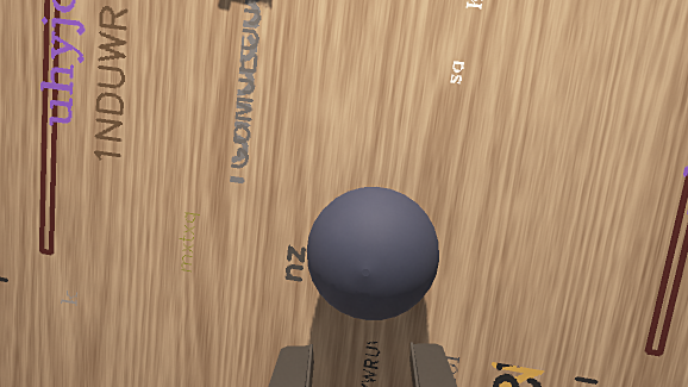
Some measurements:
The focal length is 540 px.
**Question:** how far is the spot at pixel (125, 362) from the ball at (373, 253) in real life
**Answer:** 0.198 metres

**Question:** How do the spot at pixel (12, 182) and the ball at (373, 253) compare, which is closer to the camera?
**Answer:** the ball at (373, 253)

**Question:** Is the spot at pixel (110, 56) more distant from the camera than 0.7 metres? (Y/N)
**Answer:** N

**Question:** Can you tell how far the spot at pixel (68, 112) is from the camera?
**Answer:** 0.322 metres

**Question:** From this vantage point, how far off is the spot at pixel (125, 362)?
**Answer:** 0.344 metres

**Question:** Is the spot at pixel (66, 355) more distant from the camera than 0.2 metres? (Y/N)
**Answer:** Y

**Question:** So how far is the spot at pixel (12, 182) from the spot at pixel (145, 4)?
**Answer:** 0.138 metres

